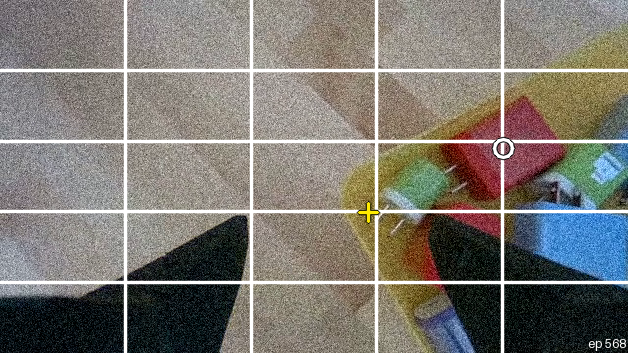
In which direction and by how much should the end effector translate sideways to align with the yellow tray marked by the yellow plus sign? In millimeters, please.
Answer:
27 millimeters right
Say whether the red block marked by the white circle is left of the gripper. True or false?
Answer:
false
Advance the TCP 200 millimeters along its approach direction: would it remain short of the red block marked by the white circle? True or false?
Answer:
false
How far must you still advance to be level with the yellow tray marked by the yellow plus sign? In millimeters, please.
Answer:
104 millimeters
